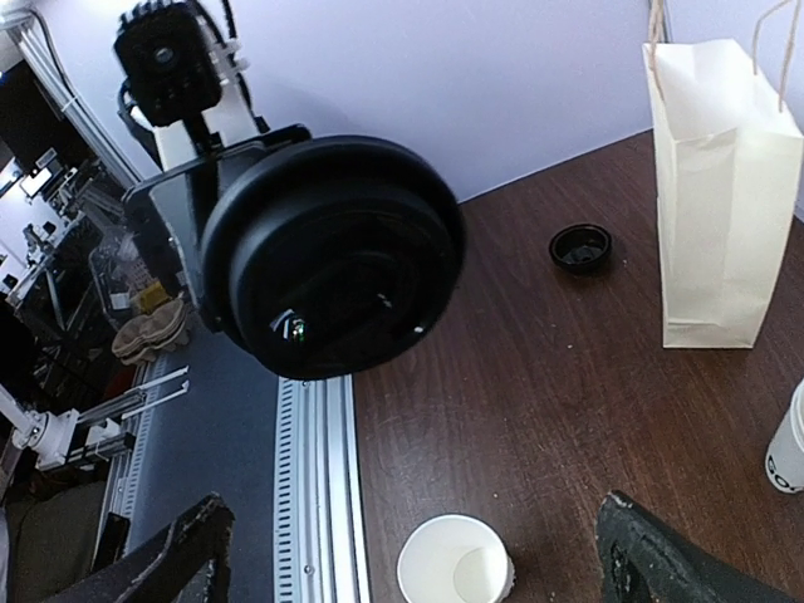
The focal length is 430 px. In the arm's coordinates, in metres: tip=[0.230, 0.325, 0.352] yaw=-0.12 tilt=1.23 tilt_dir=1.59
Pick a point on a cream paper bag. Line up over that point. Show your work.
Cream paper bag: pixel (730, 141)
Going straight down, the gripper lands at: (550, 597)
Gap right in the image ≈ 0.220 m
Gap up in the image ≈ 0.213 m
Image right, in the arm's axes = (cos(yaw), sin(yaw)) = (cos(-0.12), sin(-0.12)) = (0.993, -0.120)
Image up, in the arm's axes = (-sin(yaw), cos(yaw)) = (0.120, 0.993)
Move = gap right * image right + gap up * image up = 0.220 * (0.993, -0.120) + 0.213 * (0.120, 0.993) = (0.244, 0.185) m
Target = tip + move = (0.230, 0.325) + (0.244, 0.185) = (0.474, 0.510) m
Distance to move = sqrt(0.244^2 + 0.185^2) = 0.306 m
Already lined up (within 0.02 m)? 0.306 >= 0.02, so no
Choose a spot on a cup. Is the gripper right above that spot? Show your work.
Cup: pixel (454, 559)
Going straight down, the gripper lands at: (550, 597)
Gap right in the image ≈ -0.085 m
Gap up in the image ≈ 0.050 m
Image right, in the arm's axes = (cos(yaw), sin(yaw)) = (cos(-0.12), sin(-0.12)) = (0.993, -0.120)
Image up, in the arm's axes = (-sin(yaw), cos(yaw)) = (0.120, 0.993)
Move = gap right * image right + gap up * image up = -0.085 * (0.993, -0.120) + 0.050 * (0.120, 0.993) = (-0.078, 0.060) m
Target = tip + move = (0.230, 0.325) + (-0.078, 0.060) = (0.152, 0.385) m
Distance to move = sqrt((-0.078)^2 + 0.060^2) = 0.098 m
Lined up (within 0.02 m)? 0.098 >= 0.02, so no
